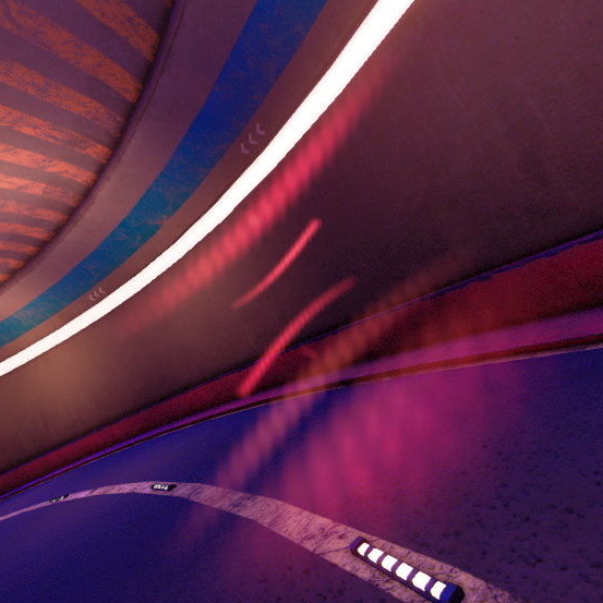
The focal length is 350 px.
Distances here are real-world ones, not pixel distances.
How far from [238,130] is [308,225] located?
14.0ft

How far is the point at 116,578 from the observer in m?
5.26

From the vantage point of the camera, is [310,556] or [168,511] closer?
[310,556]

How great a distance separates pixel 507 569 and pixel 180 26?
12.7m

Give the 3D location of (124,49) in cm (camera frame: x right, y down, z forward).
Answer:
(-531, -755, 1005)

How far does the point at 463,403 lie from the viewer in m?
5.77

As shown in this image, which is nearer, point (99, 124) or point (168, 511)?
point (168, 511)

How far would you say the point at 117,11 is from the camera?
29.6 feet

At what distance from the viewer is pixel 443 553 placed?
3.14m

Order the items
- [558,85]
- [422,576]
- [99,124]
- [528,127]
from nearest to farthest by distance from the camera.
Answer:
[422,576], [558,85], [528,127], [99,124]

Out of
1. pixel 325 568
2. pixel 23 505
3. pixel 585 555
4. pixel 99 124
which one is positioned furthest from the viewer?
pixel 23 505

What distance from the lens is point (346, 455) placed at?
5.86 metres

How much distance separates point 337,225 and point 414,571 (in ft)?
32.5

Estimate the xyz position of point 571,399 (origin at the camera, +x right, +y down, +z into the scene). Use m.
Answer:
(3.36, 1.22, 4.56)

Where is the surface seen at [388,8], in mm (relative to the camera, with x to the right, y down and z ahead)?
(2141, -7284, 8647)

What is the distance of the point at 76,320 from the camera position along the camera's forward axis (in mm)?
22402

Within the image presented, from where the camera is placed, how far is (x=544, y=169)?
7.32m

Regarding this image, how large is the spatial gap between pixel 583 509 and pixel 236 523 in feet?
14.2

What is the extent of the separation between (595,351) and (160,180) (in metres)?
15.3

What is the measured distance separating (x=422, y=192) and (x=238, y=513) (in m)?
8.43

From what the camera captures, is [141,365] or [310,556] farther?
[141,365]

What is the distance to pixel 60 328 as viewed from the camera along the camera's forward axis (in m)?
22.9

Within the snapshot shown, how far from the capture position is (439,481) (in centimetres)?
413
